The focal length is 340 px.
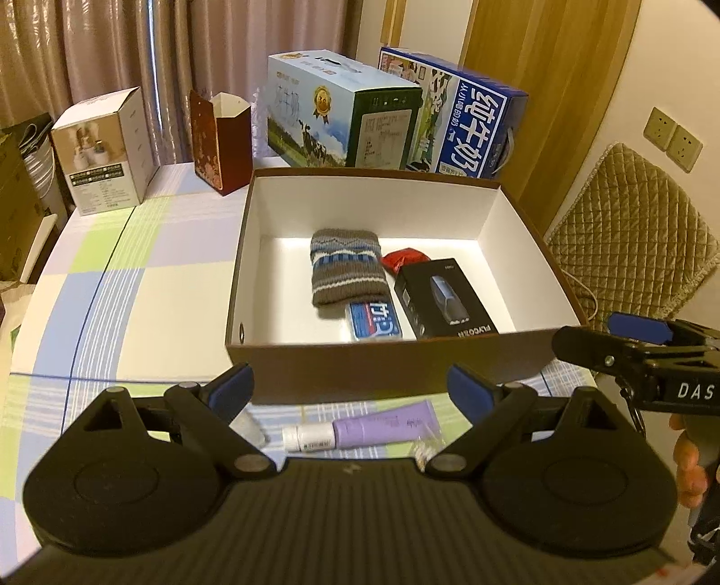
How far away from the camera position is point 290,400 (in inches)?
12.16

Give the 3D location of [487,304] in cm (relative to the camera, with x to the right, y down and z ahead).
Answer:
(18.6, 2.6, 43.4)

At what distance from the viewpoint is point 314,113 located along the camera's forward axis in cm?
46.0

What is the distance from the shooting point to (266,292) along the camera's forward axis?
40.4 cm

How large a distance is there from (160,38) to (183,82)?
0.230 metres

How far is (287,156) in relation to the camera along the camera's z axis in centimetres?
59.4

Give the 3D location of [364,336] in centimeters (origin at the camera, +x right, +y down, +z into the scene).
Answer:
(1.3, 5.3, 34.7)

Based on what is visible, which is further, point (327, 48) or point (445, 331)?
point (327, 48)

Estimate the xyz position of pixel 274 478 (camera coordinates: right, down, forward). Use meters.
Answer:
(-0.015, 0.037, 0.055)

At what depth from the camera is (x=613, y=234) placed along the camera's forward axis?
0.654 m

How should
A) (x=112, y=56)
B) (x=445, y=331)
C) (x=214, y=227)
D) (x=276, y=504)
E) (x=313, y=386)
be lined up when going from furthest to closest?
(x=112, y=56), (x=214, y=227), (x=445, y=331), (x=313, y=386), (x=276, y=504)

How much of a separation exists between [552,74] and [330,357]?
0.773m

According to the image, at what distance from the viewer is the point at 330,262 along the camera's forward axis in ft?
1.301

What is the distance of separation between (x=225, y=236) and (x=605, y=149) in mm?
975

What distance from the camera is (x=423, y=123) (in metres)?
0.557

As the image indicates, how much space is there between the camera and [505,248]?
1.432 ft

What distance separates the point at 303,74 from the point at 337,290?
0.343m

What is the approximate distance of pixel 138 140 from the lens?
456mm

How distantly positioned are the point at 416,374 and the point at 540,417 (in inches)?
8.51

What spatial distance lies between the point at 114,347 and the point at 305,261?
0.276 metres

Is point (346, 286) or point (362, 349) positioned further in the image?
point (346, 286)

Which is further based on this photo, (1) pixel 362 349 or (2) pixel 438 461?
(1) pixel 362 349

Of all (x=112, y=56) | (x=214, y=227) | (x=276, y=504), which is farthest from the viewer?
(x=112, y=56)
